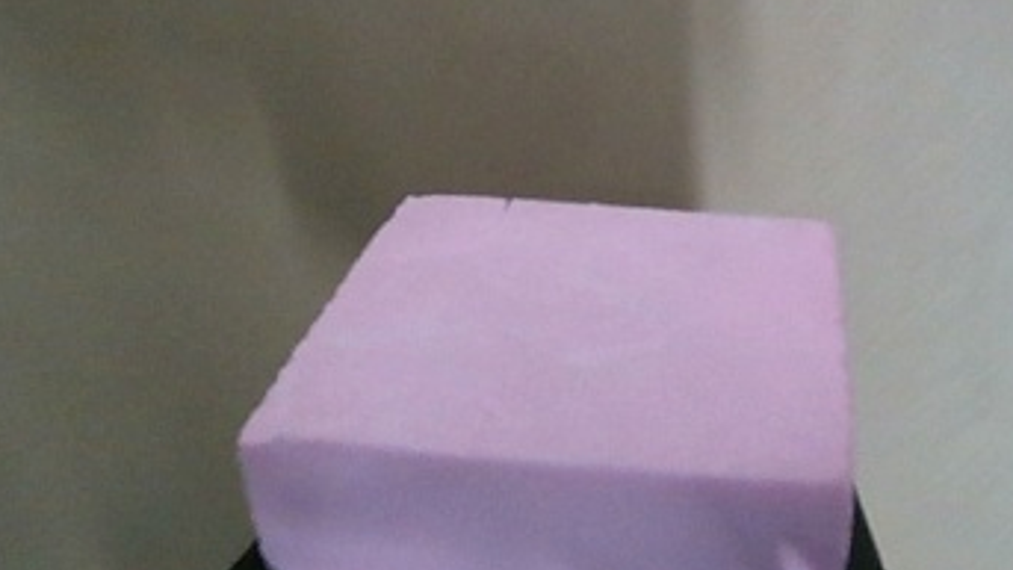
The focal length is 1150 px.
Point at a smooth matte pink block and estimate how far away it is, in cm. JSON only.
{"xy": [547, 459], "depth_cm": 11.4}
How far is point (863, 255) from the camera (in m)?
0.23
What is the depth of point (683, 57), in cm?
22.3
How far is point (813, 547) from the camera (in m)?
0.12
